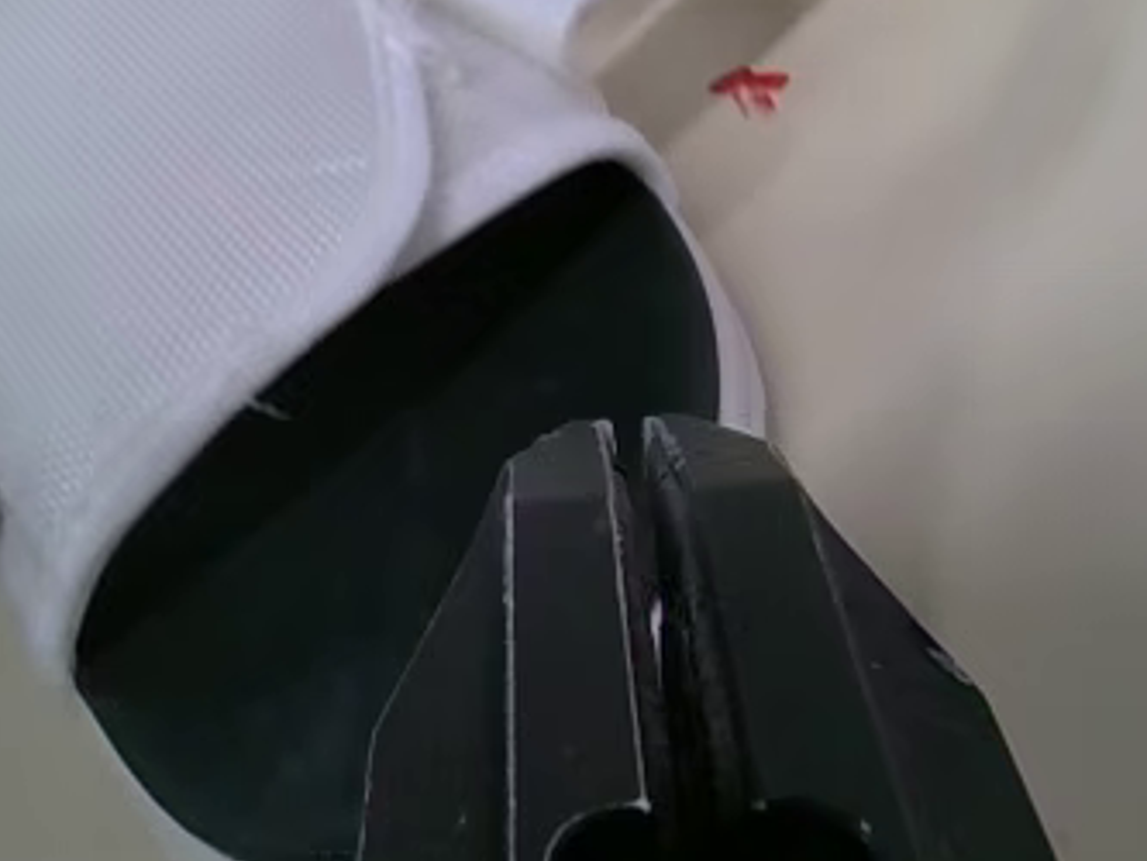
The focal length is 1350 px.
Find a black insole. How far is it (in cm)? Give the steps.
Location: (260, 611)
Endpoints: (158, 797), (650, 193)
Size in pixels = sqrt((650 - 158)**2 + (797 - 193)**2) = 779 px
Actual size ~ 9.0 cm
Distance = focal length * actual size / size in pixels = 1350 * 9.0 / 779 = 15.6 cm
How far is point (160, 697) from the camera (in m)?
0.15
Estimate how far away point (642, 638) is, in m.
0.07
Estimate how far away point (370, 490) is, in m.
0.15
